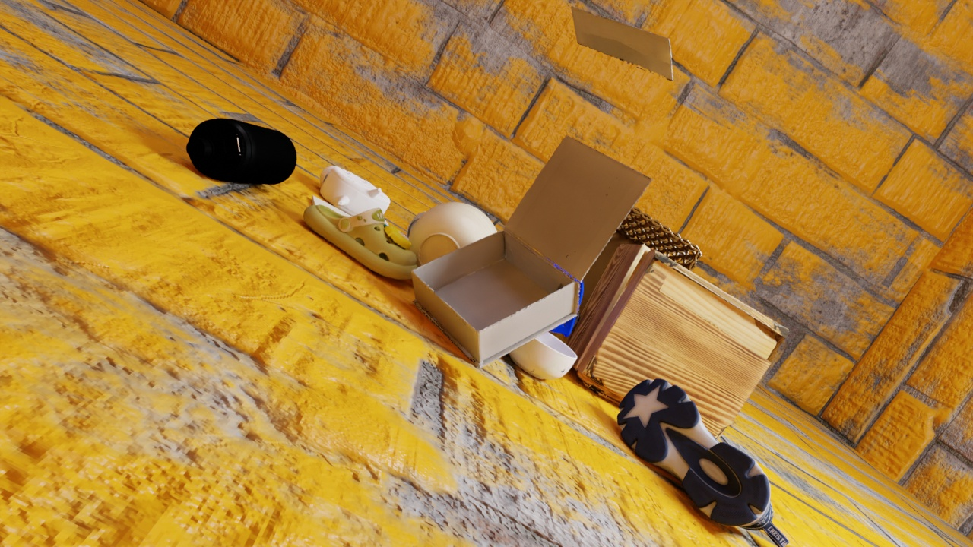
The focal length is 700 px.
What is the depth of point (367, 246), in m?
0.98
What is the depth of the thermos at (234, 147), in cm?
99.5
